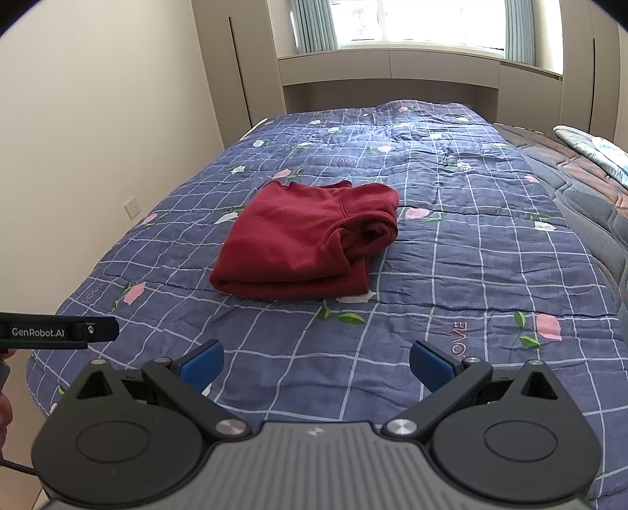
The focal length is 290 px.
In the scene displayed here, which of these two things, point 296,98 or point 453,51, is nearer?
point 453,51

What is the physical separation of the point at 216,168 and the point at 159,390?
85.4cm

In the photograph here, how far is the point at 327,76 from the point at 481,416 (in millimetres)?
1891

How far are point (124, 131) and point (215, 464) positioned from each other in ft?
5.39

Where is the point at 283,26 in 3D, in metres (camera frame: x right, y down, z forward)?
(-0.237, -1.678, 1.433)

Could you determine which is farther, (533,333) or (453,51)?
(453,51)

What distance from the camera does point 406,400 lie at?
0.23 metres

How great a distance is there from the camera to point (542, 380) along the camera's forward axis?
6.6 centimetres

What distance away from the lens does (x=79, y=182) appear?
942 millimetres

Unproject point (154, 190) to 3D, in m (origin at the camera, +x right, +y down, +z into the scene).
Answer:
(-0.931, -0.471, 1.422)

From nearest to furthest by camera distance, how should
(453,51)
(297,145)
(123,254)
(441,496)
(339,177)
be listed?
(441,496)
(123,254)
(339,177)
(297,145)
(453,51)

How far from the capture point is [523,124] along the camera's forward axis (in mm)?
1290

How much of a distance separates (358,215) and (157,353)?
302mm

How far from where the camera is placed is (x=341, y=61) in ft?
4.59

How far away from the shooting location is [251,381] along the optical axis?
0.924 ft

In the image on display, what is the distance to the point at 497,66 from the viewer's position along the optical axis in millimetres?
1123

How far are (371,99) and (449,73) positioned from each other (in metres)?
0.67

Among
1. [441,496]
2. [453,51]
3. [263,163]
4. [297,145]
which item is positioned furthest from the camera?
[453,51]

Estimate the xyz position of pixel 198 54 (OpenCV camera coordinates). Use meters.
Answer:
(-0.821, -1.501, 1.448)

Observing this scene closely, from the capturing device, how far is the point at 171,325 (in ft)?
1.15

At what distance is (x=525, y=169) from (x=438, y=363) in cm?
71.1

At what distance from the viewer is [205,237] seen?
506 millimetres

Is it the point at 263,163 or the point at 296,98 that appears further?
the point at 296,98
